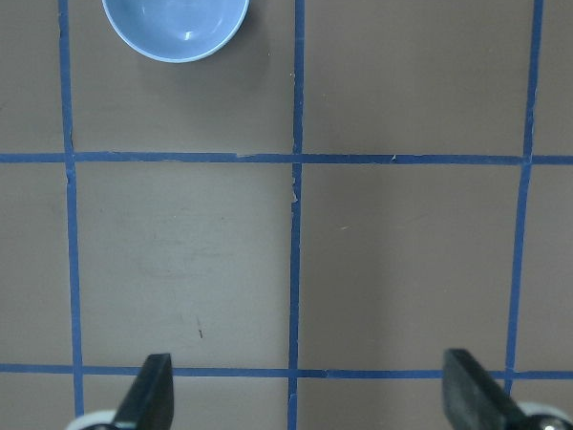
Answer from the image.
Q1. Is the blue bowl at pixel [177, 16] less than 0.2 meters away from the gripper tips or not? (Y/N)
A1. N.

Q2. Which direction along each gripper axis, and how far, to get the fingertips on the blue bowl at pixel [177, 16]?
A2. Left 0.109 meters, up 0.211 meters, forward 0.313 meters.

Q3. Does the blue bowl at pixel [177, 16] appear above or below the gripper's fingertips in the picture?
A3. Above.

